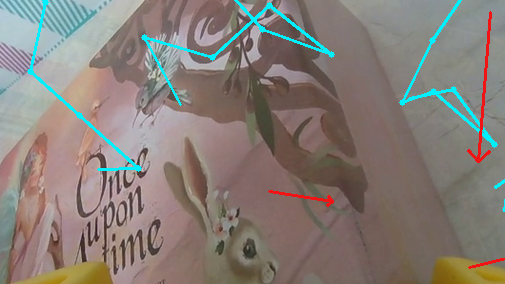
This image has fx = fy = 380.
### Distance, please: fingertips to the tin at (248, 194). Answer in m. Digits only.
0.022

